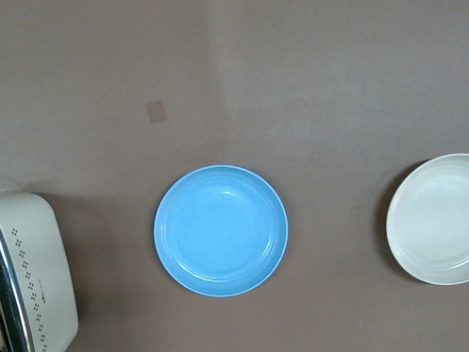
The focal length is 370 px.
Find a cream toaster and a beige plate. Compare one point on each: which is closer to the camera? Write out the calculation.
Cream toaster: at (37, 271), depth ≈ 44.9 cm
Beige plate: at (443, 218), depth ≈ 54.3 cm
Depths: 44.9 < 54.3
Closer: cream toaster
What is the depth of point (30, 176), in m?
0.555
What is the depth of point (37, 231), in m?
0.472
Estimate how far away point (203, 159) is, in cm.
55.0
